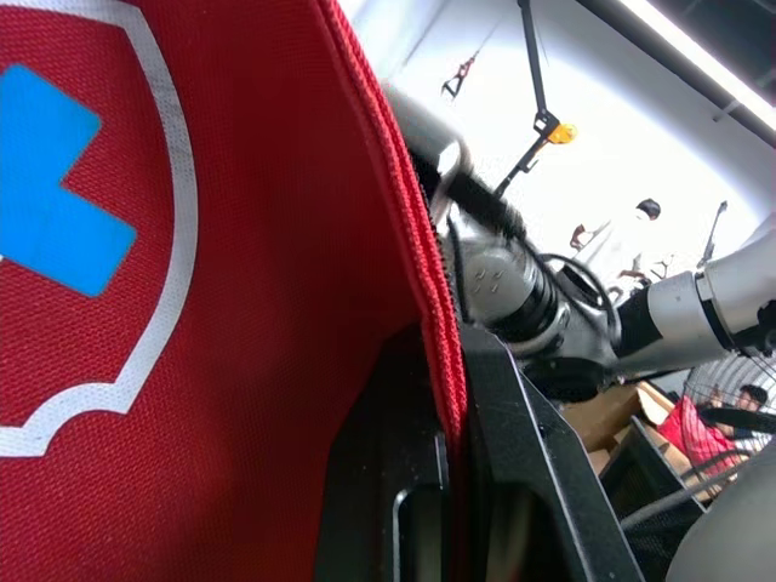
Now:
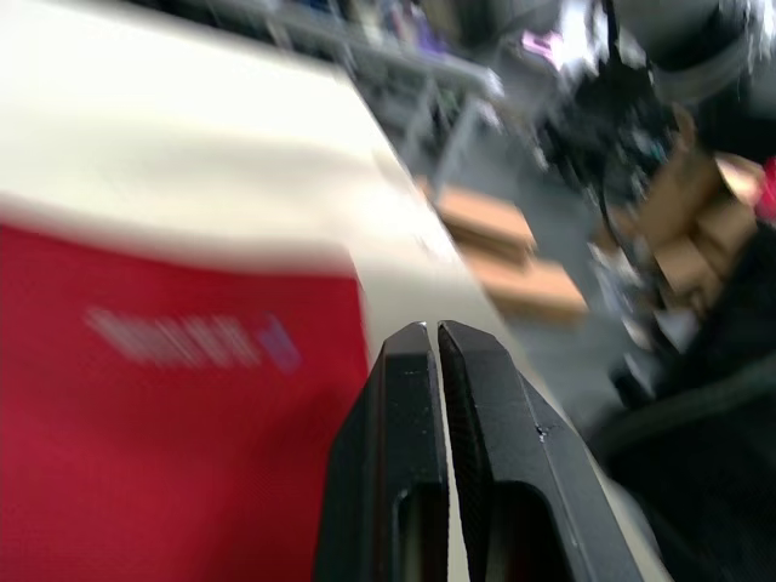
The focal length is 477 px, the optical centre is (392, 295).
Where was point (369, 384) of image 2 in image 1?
on the gripper
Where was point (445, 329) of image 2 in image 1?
on the gripper
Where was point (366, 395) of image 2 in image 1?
on the gripper
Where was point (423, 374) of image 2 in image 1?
on the gripper
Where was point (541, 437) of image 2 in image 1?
on the gripper
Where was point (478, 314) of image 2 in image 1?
hidden
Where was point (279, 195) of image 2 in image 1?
hidden
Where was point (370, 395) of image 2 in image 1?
on the gripper
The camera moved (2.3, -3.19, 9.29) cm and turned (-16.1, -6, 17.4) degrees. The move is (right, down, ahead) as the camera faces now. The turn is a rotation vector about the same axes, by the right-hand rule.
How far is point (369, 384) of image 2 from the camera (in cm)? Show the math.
Match in image 1: it moves with the camera, so can't triangulate
Depth by eye ≈ 7.5 cm
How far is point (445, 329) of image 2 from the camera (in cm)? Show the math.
Match in image 1: it moves with the camera, so can't triangulate
Depth by eye ≈ 9.0 cm
